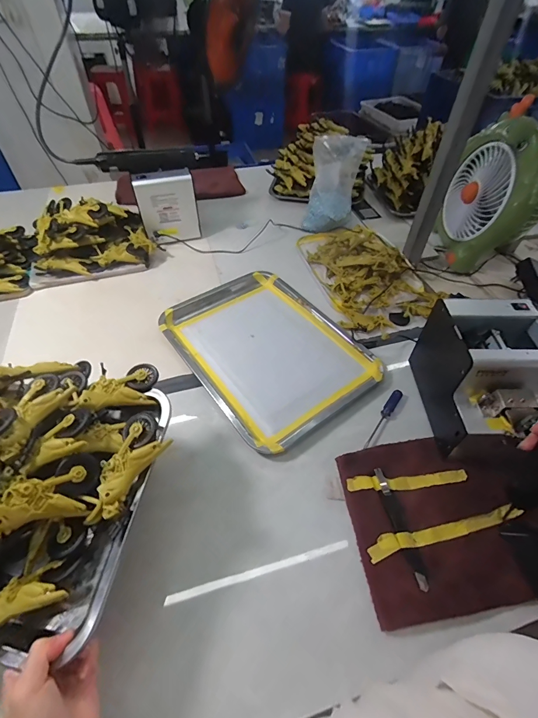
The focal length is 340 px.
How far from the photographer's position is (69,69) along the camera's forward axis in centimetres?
162.8

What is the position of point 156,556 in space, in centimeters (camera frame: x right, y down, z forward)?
(-12.8, 22.4, 39.1)

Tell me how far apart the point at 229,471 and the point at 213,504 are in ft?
0.153

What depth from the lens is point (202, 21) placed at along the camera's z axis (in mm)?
1491

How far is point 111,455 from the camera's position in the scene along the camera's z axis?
1.197 feet

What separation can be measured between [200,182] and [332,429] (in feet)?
2.675

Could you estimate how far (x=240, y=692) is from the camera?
32.8cm

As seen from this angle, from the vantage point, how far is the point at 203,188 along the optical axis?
96.4 cm

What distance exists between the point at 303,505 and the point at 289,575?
81 mm

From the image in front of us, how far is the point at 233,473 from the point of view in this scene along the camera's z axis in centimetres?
47.2

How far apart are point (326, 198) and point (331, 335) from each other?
388 millimetres

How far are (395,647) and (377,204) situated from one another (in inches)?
36.95

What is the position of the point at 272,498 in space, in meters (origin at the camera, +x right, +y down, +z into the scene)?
(0.004, 0.184, 0.452)

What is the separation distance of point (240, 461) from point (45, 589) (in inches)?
9.77

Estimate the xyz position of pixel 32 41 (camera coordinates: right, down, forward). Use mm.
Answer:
(-1059, -1420, 1538)

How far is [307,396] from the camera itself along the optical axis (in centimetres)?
55.2

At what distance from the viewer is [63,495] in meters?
0.325

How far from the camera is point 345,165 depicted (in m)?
0.747

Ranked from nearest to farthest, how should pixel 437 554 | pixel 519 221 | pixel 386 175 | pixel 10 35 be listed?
1. pixel 437 554
2. pixel 519 221
3. pixel 386 175
4. pixel 10 35

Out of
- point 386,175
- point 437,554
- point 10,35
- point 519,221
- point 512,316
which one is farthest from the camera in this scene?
point 10,35

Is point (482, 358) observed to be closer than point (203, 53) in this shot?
Yes

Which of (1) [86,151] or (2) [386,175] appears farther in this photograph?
(1) [86,151]

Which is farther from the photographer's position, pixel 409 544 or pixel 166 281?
pixel 166 281
